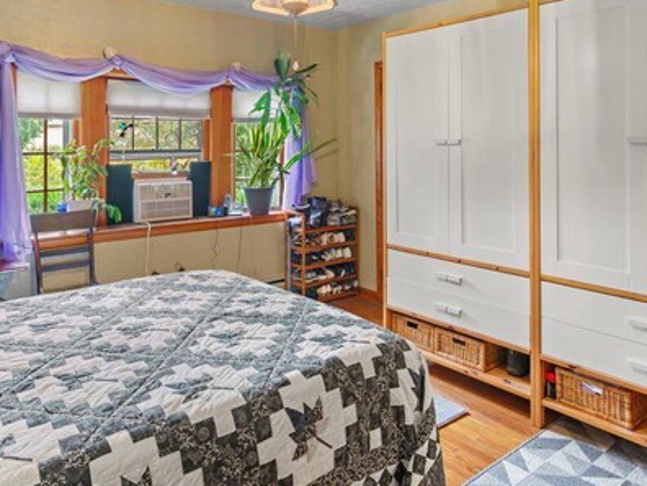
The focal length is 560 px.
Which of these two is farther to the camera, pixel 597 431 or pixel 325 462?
pixel 597 431

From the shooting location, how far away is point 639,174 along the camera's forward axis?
2.55m

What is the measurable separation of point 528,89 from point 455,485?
1.91m

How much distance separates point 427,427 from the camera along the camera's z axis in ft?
6.74

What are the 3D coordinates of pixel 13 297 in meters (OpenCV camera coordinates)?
(-2.06, 0.36, 3.59)

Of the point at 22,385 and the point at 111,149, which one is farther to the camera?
the point at 111,149

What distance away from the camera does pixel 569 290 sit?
9.28ft

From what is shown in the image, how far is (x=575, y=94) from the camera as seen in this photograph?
107 inches

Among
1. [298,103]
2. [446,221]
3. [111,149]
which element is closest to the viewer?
[446,221]

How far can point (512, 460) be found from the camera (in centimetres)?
269

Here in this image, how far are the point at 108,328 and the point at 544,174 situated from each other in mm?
2175

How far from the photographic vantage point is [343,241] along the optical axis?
210 inches

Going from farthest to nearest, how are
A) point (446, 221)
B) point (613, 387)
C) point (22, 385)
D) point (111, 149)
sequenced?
point (111, 149)
point (446, 221)
point (613, 387)
point (22, 385)

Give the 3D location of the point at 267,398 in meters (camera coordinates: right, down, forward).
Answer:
(-0.17, 0.46, 1.68)

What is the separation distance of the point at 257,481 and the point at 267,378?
0.30 metres

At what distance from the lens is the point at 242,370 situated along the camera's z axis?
181cm

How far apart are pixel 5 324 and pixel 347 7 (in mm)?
3616

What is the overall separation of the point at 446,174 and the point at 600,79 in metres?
0.94

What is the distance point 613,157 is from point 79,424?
2425 mm

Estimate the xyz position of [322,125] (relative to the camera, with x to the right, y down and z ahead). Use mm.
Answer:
(-18, -1149, 5461)

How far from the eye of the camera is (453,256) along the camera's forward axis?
3.35m

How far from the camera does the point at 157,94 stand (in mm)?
4378
